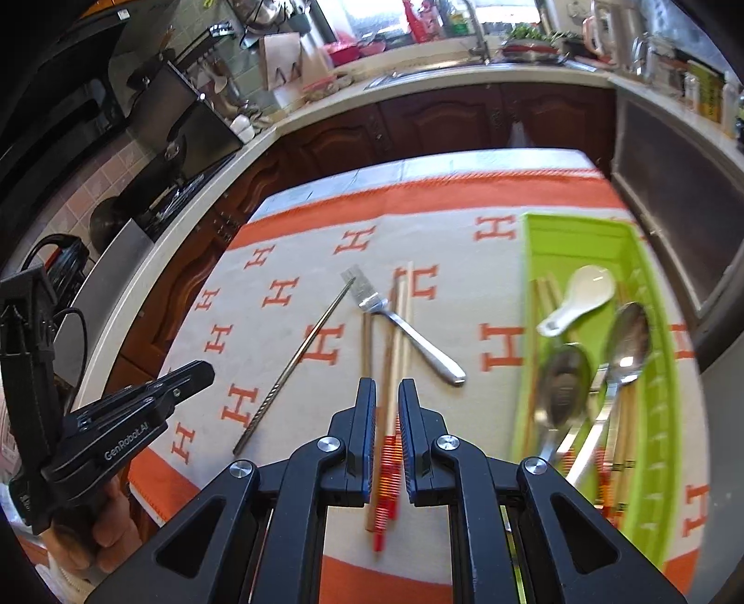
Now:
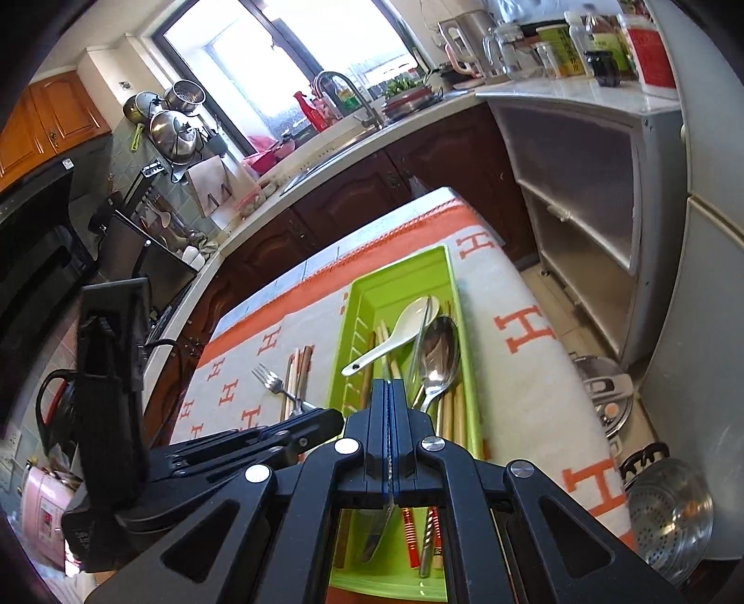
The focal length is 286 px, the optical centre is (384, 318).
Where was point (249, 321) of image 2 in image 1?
[316, 209]
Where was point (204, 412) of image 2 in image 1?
[237, 310]
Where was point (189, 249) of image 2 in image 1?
[240, 119]
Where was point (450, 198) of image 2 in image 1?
[588, 166]
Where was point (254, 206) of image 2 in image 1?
[323, 93]
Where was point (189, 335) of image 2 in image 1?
[221, 209]
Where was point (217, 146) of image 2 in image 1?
[300, 24]
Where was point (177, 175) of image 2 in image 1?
[247, 42]
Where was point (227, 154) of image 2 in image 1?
[307, 35]
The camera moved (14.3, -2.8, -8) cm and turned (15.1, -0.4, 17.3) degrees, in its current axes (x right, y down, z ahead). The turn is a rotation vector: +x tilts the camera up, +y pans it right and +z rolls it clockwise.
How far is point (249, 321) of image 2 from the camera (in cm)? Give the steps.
Match in image 1: (316, 209)
Lens distortion: too large to triangulate
Depth by eye ≈ 55.7 cm
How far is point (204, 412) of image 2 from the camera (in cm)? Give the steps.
Match in image 1: (237, 310)
Lens distortion: too large to triangulate
Depth by eye ≈ 42.3 cm
